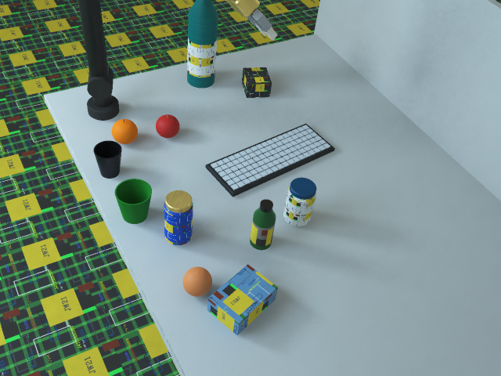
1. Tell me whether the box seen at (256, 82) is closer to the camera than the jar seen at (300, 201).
No
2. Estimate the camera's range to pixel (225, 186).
From where the picture was taken, pixel (225, 186) is about 1.54 metres away.
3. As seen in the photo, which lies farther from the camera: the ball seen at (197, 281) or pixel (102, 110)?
Of the two, the ball seen at (197, 281) and pixel (102, 110), the farther is pixel (102, 110).
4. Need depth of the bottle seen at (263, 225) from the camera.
The bottle seen at (263, 225) is at a depth of 1.35 metres.
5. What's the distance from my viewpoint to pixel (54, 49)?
The estimated depth of pixel (54, 49) from the camera is 3.56 metres.
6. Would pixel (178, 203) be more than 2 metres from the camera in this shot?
No
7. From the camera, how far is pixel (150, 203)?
The distance between the lens and pixel (150, 203) is 1.49 metres.
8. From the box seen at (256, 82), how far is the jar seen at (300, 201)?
The jar seen at (300, 201) lies at a distance from the box seen at (256, 82) of about 0.54 metres.
